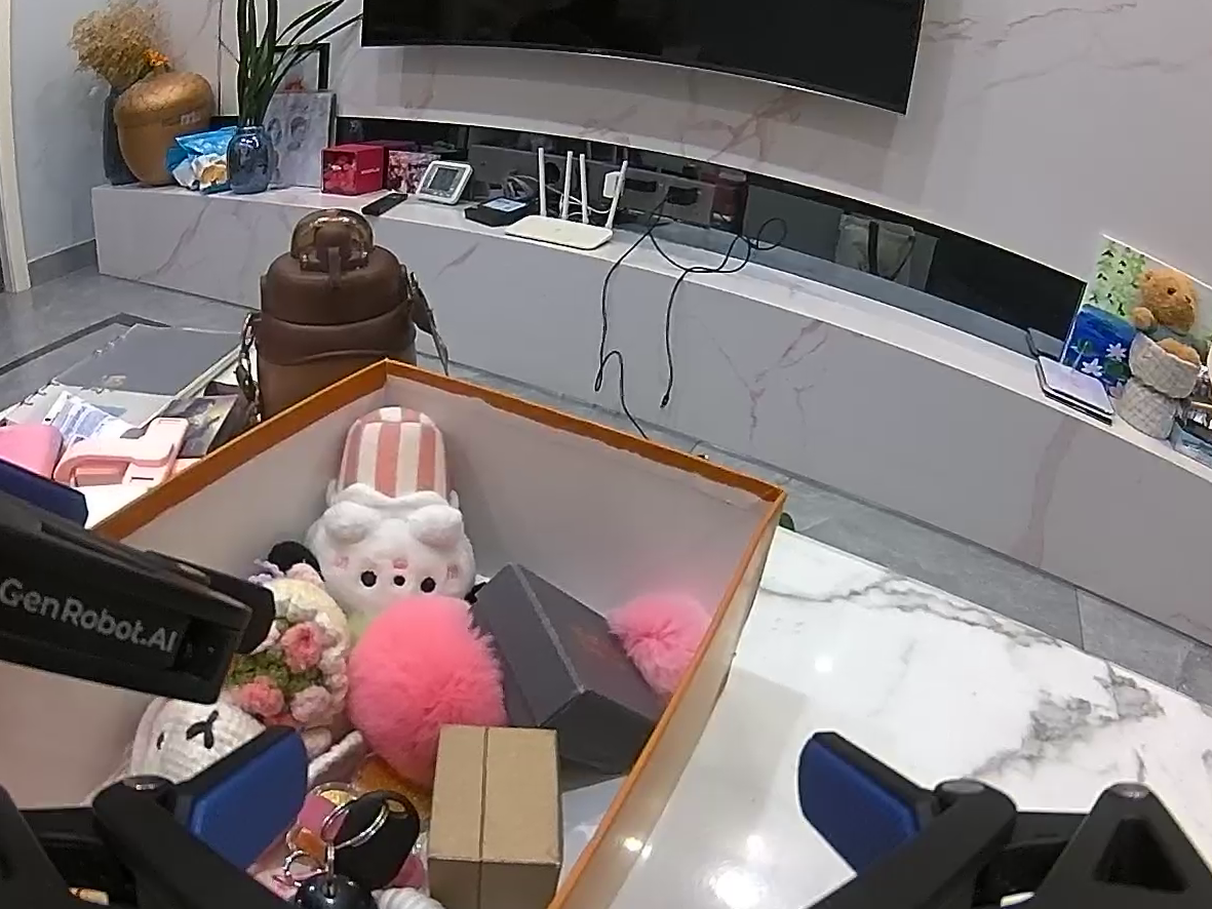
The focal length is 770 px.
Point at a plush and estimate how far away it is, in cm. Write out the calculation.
Location: (423, 670)
Edges: (357, 729), (491, 645)
Size in pixels = sqrt((491 - 357)^2 + (729 - 645)^2) = 158 px
Actual size ≈ 6.4 cm
Depth = focal length * actual size / size in pixels = 770 * 6.4 / 158 = 31.2 cm
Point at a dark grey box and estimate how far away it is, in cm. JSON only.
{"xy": [571, 679], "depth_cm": 27.7}
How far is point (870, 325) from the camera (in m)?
1.242
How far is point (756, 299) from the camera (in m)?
1.262
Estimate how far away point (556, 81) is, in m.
1.436
